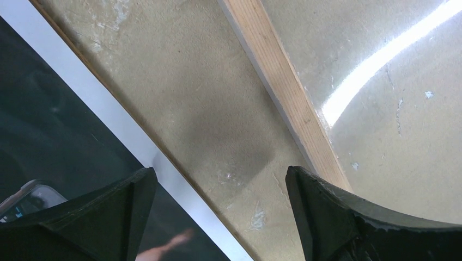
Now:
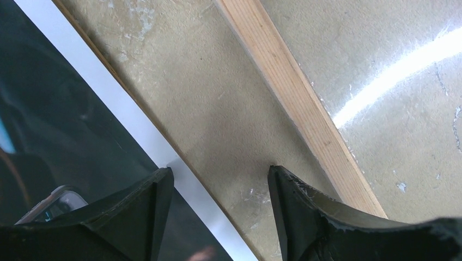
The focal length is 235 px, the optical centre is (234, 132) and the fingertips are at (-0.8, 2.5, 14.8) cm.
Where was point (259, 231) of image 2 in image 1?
[235, 210]
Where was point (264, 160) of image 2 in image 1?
[240, 147]
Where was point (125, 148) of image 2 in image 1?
[101, 140]
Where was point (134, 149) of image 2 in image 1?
[111, 141]
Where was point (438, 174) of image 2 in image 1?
[383, 155]
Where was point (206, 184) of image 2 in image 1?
[185, 171]
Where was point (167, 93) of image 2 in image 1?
[145, 85]
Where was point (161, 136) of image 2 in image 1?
[139, 127]
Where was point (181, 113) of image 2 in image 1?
[160, 105]
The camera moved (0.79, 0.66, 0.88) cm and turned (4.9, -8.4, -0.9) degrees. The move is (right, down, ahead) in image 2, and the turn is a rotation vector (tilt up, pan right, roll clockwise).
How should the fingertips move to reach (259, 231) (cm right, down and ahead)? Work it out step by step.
Same point in image 1: (235, 210)
Lens distortion: small
With the camera's turn undone = (235, 210) rotated by (-4.9, 8.4, 0.9) degrees = (269, 234)
Parallax in x = 269 - 259 = 10 px
Pixels from centre = 269 - 234 = 35 px
Depth = (focal length · move right - pixels from centre · move ahead) / parallax = (235 · 0.79 - 35 · 0.88) / 10 = (185.65 - 30.8) / 10 = 154.85 / 10 = 15.5 cm
Right of the camera = (x - centre x) · depth / focal length = (259 - 234) · 15.5 / 235 = 1.6 cm
Down from the camera = (y - centre y) · depth / focal length = (231 - 132) · 15.5 / 235 = 6.5 cm
From the fingertips = (right, down, depth) - fingertips = (1.6, 6.5, 15.5) - (-0.8, 2.5, 14.8) = (2.4, 4.0, 0.7) cm
If I closed now, would that point be between the fingertips? no
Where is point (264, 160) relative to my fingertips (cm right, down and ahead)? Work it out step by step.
Same point in image 1: (240, 147)
Lens distortion: small, but there's too little parallax to triangulate reliably
Depth by eye ≈ 14.9 cm
Right of the camera = (x - centre x) · depth / focal length = (264 - 234) · 14.9 / 235 = 1.9 cm
Down from the camera = (y - centre y) · depth / focal length = (160 - 132) · 14.9 / 235 = 1.8 cm
From the fingertips = (right, down, depth) - fingertips = (1.9, 1.8, 14.9) - (-0.8, 2.5, 14.8) = (2.7, -0.7, 0.1) cm
If I closed now, would that point be between the fingertips? maybe
